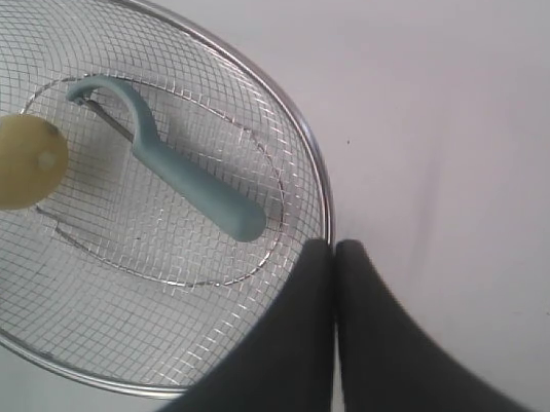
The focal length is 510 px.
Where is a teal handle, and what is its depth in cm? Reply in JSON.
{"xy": [240, 218], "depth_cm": 28.6}
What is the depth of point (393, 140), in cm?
28.9
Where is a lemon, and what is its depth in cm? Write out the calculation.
Location: (32, 144)
Opposite edges: (33, 116), (33, 203)
Span in pixels = 203 − 116 = 87 px
Physical span ≈ 5.5 cm
Depth = focal length × physical span ÷ span in pixels = 510 × 5.5 ÷ 87 = 32.2 cm
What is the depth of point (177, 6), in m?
0.323
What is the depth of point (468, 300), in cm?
28.0
